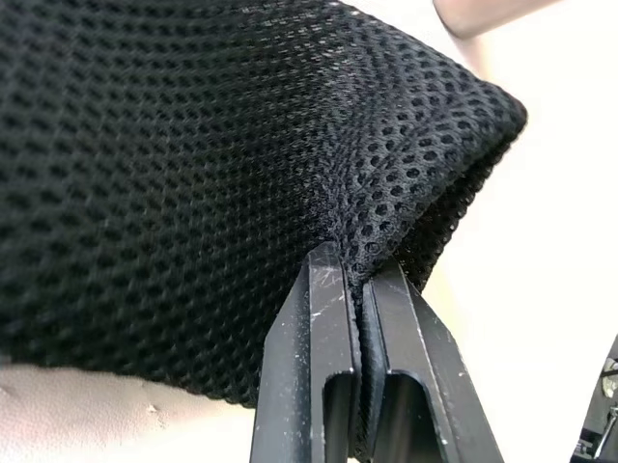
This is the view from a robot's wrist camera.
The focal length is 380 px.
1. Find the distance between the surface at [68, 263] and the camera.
That's 6.5 centimeters.
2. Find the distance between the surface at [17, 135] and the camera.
That's 6.8 centimeters.
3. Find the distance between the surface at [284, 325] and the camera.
That's 6.4 centimeters.
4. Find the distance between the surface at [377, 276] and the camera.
That's 7.0 centimeters.
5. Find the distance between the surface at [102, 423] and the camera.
That's 8.7 centimeters.
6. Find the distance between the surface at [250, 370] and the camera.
That's 8.7 centimeters.
